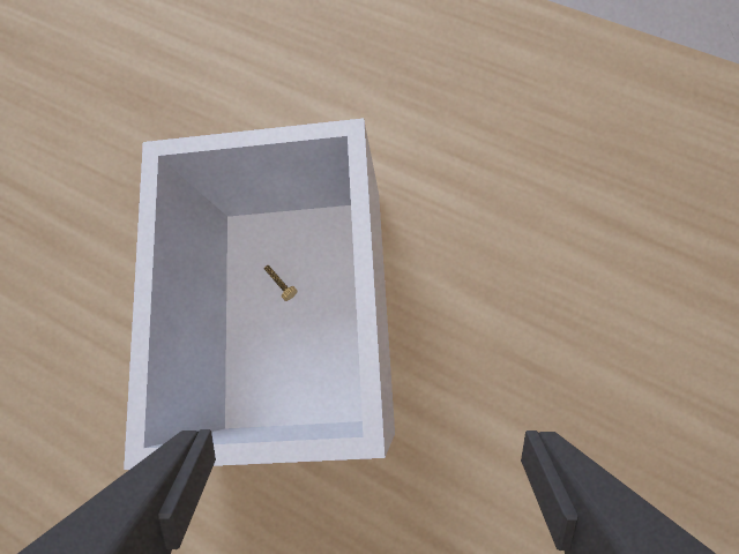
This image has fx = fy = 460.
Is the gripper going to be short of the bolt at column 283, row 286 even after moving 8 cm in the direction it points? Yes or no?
yes
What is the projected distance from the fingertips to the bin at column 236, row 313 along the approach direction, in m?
0.111 m
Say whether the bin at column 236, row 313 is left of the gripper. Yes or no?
yes
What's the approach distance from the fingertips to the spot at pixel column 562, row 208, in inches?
5.0 in
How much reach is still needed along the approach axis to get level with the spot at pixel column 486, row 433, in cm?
7.6 cm
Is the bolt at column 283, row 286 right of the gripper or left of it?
left
